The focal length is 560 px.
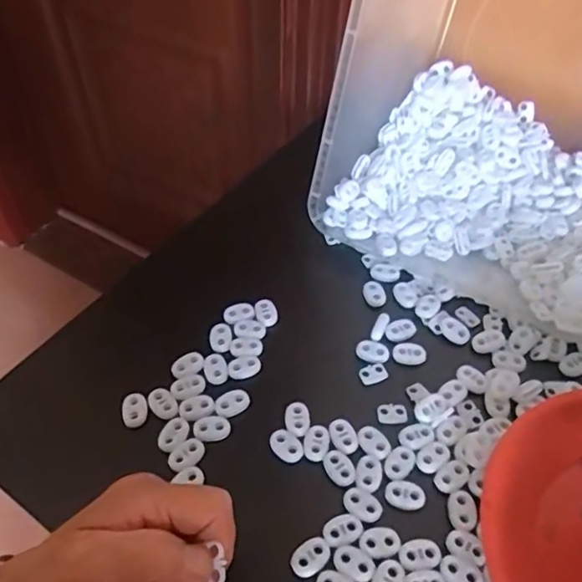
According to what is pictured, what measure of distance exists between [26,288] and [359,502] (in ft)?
5.269

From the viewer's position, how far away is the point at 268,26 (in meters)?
0.833

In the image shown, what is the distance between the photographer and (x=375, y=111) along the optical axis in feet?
1.591

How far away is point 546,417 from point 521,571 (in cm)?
8.9

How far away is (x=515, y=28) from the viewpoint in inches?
17.69

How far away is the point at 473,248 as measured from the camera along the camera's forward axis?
439 mm

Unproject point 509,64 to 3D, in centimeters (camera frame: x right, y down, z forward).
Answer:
(18.0, -18.6, 46.2)

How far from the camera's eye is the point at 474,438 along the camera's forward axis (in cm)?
34.6

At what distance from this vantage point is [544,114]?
471 mm

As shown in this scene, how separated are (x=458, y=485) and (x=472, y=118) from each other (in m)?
0.297

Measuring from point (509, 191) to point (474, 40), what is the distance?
0.128 m

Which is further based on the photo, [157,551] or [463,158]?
[463,158]

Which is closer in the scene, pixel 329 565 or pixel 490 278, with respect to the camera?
pixel 329 565

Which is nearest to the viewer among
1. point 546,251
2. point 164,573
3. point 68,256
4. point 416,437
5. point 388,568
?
point 164,573

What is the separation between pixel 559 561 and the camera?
0.304 metres

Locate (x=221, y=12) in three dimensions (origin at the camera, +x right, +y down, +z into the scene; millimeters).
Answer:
(-105, -418, 842)

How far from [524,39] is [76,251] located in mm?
1507

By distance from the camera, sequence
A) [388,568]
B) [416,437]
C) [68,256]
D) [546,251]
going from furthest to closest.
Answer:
[68,256], [546,251], [416,437], [388,568]

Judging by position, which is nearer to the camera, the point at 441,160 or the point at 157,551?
the point at 157,551

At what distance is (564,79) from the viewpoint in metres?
0.457

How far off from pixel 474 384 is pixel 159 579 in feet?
0.771

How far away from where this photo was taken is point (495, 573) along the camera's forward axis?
30.0 cm

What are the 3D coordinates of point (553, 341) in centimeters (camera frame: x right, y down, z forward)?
(18.7, 3.6, 39.8)
